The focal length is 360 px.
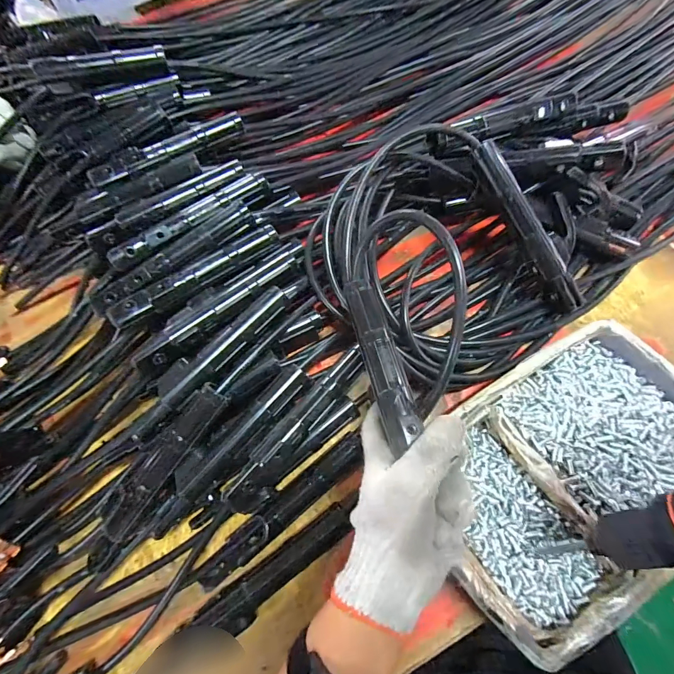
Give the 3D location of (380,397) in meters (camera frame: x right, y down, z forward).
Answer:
(0.035, 0.048, 0.290)

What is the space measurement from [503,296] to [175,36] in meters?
0.791

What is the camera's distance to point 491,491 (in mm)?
312

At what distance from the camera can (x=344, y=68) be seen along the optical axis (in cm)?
62.3

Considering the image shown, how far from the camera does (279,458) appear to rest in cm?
32.7

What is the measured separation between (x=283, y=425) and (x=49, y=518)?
0.245 m

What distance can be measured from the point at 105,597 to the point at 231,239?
0.370 metres

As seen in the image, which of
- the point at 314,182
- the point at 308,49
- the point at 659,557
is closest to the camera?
the point at 659,557

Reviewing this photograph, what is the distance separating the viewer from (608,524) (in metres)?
0.231

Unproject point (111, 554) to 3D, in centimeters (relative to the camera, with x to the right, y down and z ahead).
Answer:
(-19.9, 19.2, 31.8)

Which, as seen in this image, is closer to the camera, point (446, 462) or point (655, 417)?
point (446, 462)

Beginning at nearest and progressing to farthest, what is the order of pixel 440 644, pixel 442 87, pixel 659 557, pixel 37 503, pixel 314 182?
1. pixel 659 557
2. pixel 440 644
3. pixel 37 503
4. pixel 314 182
5. pixel 442 87

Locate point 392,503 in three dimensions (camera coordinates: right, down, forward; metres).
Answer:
(0.037, 0.110, 0.238)

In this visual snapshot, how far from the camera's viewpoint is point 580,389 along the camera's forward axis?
339mm

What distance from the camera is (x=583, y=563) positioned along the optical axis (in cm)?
29.2

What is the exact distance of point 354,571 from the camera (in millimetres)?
237

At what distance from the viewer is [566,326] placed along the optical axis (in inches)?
15.87

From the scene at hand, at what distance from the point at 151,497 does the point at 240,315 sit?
7.21 inches

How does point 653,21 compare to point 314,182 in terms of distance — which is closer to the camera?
point 314,182

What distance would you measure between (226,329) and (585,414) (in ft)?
1.147

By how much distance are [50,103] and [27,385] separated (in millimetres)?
370

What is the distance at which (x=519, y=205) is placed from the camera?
357mm

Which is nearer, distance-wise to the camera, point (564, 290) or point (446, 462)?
point (446, 462)
